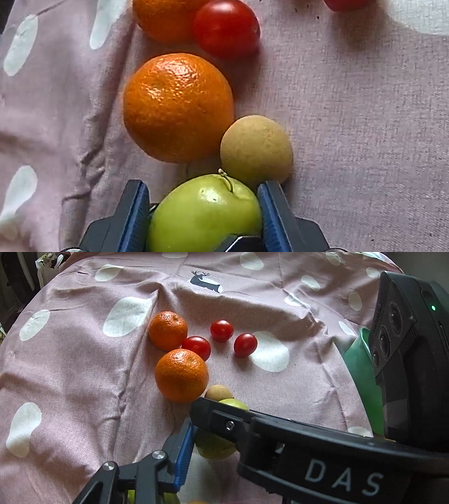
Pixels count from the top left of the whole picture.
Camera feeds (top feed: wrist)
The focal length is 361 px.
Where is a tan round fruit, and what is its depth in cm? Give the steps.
Position in the image: (255, 150)
Endpoints: (220, 160), (290, 142)
Apparent span = √((290 − 220)² + (160 − 142)²) = 72 px
Physical span ≈ 2.6 cm
Distance from the camera = focal length × physical span / apparent span = 361 × 2.6 / 72 = 13.0 cm
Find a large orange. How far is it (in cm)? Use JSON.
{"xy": [178, 106], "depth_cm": 13.1}
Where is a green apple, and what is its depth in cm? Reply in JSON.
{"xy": [204, 223], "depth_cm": 10.1}
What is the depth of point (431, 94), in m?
0.11
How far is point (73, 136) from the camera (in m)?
0.19
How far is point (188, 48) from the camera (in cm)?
18.4
